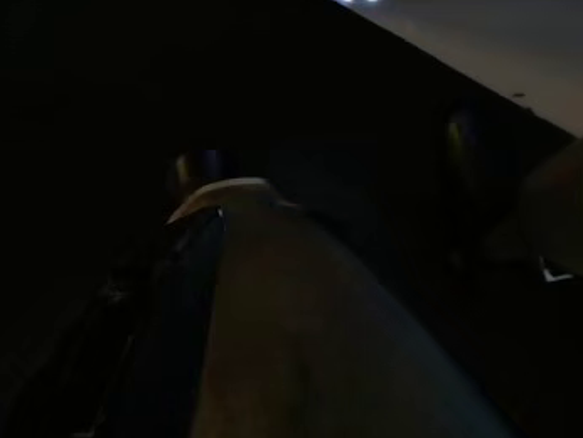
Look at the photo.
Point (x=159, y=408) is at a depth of 0.09m.
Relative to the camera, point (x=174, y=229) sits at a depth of 0.10m.
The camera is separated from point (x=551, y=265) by 0.51m.
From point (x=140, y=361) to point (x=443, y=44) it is 0.64m.
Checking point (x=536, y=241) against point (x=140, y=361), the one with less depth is point (x=140, y=361).
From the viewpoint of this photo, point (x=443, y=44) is 0.67m away.
